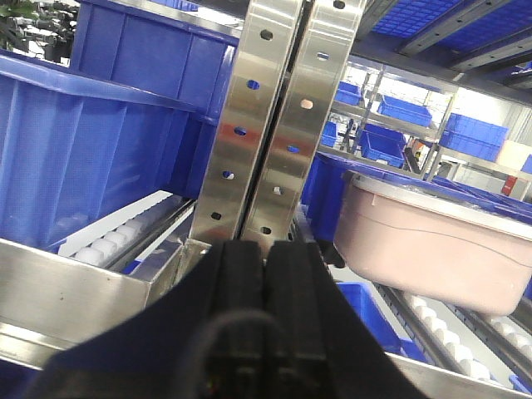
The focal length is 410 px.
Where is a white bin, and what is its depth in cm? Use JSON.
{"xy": [471, 263], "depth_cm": 57.9}
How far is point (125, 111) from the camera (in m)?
0.460
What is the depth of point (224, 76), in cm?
85.3
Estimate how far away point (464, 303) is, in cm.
59.7
